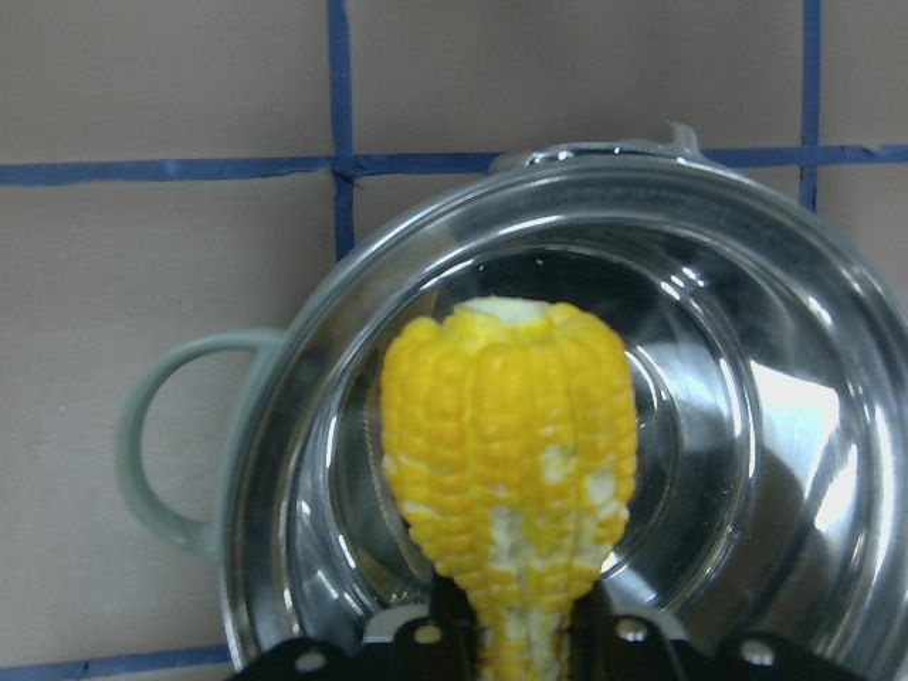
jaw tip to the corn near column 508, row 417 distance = 5.9 cm
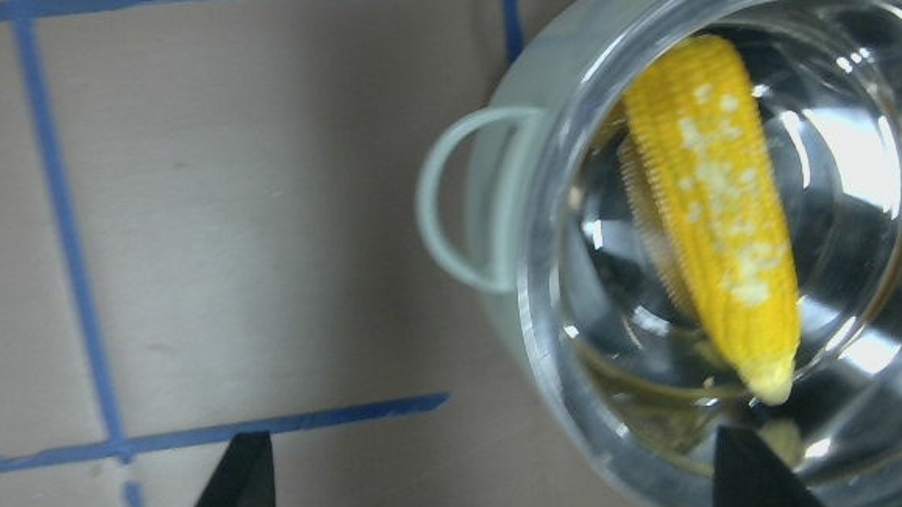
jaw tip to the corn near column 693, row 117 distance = 22.4 cm
